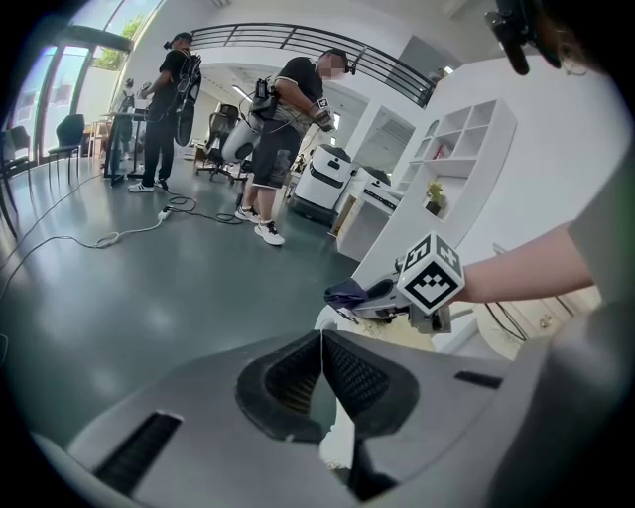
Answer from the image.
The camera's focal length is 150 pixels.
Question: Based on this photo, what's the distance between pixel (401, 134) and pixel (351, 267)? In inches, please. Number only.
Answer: 134.2

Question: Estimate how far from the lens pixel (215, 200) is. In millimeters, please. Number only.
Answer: 1406

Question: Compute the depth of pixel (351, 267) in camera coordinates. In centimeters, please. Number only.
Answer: 145.4

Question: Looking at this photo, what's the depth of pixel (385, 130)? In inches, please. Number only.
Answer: 109.1

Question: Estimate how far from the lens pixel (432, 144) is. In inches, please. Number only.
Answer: 42.8

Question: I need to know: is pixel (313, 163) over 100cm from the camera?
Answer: Yes

